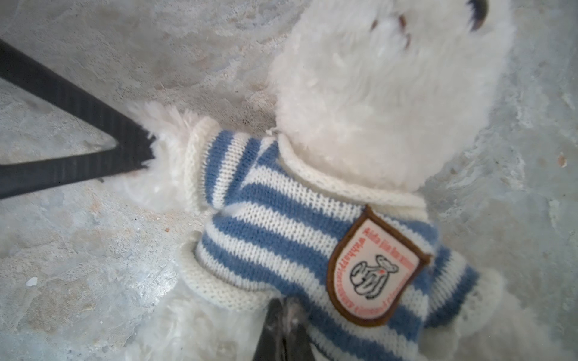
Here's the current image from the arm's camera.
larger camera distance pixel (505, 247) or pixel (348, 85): Pixel (505, 247)
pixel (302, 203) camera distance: 3.6 in
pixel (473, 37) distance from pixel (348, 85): 2.0 in
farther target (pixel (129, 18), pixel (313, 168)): Pixel (129, 18)
